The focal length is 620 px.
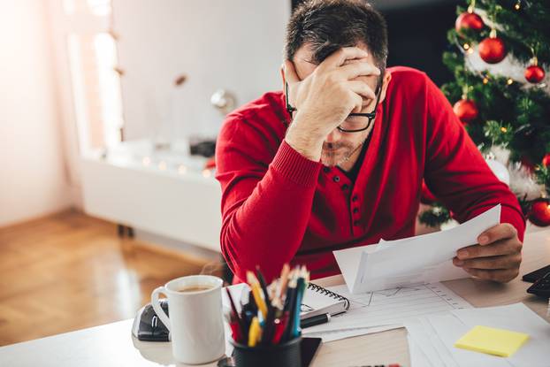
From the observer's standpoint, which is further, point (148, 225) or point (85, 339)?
point (148, 225)

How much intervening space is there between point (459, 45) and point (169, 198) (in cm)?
170

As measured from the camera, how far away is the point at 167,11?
10.9 ft

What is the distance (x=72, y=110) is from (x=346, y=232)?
3262 mm

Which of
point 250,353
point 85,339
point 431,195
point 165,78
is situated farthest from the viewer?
point 165,78

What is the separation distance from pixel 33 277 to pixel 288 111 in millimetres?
2416

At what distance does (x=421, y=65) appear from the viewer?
2.25m

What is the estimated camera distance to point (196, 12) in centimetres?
318

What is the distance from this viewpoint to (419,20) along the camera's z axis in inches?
86.8

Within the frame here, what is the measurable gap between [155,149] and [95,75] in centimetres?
98

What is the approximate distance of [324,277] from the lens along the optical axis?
4.36 feet

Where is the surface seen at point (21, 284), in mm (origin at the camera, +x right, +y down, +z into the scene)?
(-1276, 508, 3117)

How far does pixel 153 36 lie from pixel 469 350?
9.52ft

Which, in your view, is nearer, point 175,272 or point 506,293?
point 506,293

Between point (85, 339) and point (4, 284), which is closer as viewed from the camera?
point (85, 339)

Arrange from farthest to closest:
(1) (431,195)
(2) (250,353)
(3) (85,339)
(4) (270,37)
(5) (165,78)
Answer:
(5) (165,78) > (4) (270,37) > (1) (431,195) > (3) (85,339) > (2) (250,353)

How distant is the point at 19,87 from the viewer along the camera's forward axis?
408cm

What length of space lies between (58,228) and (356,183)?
10.2 ft

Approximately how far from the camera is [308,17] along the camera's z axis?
3.98 feet

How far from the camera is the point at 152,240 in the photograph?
365cm

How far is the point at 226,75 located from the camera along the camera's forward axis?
3.13m

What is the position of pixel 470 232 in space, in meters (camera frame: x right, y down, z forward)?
(0.35, 0.09, 1.12)

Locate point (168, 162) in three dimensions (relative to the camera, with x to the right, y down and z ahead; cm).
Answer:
(-55, -11, 320)
